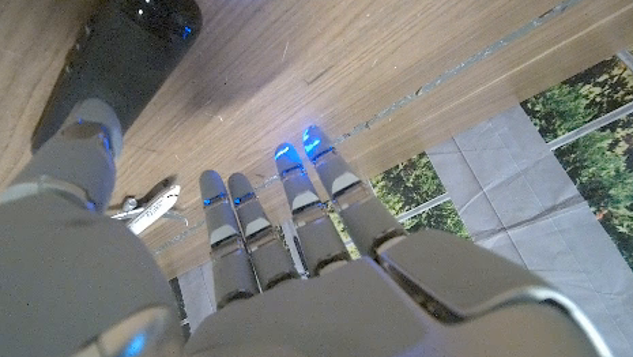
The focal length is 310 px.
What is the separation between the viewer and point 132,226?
29.8cm

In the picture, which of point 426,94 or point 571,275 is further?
point 571,275

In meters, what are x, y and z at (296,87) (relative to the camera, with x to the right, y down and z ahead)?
(-0.017, -0.063, 0.240)

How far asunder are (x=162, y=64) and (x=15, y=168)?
14.0 cm

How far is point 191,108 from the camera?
206mm

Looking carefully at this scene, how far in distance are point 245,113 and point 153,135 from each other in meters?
0.07

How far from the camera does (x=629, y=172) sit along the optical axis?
472 mm

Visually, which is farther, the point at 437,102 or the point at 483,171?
the point at 483,171

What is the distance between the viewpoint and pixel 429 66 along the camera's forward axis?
0.976 ft

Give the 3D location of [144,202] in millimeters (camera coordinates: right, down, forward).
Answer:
(-179, 22, 295)

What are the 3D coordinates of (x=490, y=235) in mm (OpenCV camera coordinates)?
(273, 85, 523)

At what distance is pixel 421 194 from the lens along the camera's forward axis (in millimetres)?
573

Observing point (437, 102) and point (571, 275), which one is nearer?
point (437, 102)

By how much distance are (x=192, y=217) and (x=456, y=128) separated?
427mm

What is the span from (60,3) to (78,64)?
0.02 meters

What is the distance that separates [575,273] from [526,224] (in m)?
0.08

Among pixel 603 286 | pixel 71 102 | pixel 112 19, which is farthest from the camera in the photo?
pixel 603 286

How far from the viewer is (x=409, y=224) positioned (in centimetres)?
57.4

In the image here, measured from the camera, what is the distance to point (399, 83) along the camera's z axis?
304 mm

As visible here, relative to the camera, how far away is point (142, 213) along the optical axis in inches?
11.33

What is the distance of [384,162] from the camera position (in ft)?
1.80

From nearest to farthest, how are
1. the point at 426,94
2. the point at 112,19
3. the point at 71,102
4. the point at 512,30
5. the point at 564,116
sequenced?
the point at 112,19
the point at 71,102
the point at 512,30
the point at 426,94
the point at 564,116

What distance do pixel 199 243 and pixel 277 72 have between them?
426 millimetres
